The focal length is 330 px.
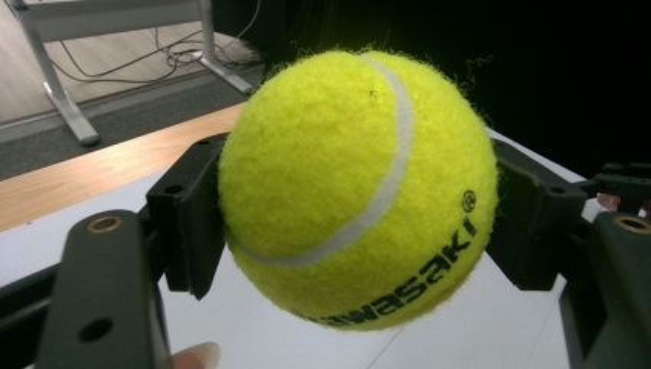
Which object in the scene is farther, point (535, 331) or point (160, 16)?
point (160, 16)

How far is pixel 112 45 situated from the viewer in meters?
2.02

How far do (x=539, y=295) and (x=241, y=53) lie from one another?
2.23m

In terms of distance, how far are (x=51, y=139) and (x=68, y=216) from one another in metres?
1.35

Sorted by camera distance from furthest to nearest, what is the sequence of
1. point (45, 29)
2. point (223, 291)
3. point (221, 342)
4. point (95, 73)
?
point (95, 73) > point (45, 29) > point (223, 291) > point (221, 342)

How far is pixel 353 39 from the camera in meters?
1.48

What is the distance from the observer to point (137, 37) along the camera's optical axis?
7.059 ft

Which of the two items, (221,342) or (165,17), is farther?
(165,17)

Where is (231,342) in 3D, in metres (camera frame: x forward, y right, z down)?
(0.255, -0.071, 0.122)

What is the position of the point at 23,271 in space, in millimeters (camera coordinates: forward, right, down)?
(266, -242, 71)

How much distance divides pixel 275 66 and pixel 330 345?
6.632 feet

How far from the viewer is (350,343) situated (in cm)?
27.0

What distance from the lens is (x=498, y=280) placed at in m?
0.34

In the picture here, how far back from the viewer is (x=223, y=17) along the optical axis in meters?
2.05

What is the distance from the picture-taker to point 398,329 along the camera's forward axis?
0.937ft

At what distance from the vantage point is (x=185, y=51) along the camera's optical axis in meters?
2.09

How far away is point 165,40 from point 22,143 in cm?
118.6

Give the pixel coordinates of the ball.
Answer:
[356,188]
